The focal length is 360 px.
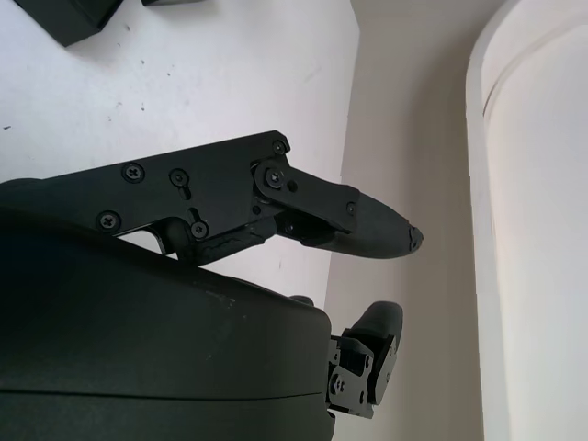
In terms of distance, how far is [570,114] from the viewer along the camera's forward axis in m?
0.648

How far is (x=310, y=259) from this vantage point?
0.572 m

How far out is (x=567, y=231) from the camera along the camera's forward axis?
0.572 meters

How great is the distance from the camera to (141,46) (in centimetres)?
29.5

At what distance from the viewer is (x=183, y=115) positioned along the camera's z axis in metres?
0.337

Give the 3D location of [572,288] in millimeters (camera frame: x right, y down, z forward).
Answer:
(407, 102, 537)

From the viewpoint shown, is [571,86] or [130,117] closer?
[130,117]

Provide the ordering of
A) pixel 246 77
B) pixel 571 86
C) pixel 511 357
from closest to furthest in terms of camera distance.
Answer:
pixel 246 77
pixel 511 357
pixel 571 86

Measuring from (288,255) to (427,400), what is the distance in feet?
0.998

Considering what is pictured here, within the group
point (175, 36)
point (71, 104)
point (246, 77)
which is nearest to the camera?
point (71, 104)

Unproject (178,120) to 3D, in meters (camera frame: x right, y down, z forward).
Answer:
(-0.114, -0.093, 0.332)

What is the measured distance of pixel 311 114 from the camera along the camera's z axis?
0.589 metres

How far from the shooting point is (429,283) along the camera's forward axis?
2.015 feet

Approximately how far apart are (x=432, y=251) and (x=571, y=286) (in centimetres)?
20.6

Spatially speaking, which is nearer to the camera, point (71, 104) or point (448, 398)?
point (71, 104)

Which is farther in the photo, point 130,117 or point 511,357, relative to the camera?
point 511,357

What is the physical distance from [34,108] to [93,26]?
2.55 inches

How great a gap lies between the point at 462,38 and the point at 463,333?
64.3cm

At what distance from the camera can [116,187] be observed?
70mm

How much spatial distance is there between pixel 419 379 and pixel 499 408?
0.444 ft

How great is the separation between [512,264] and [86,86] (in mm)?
620

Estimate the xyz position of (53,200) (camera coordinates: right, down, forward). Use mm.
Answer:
(-44, -4, 64)

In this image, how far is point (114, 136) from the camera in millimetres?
273
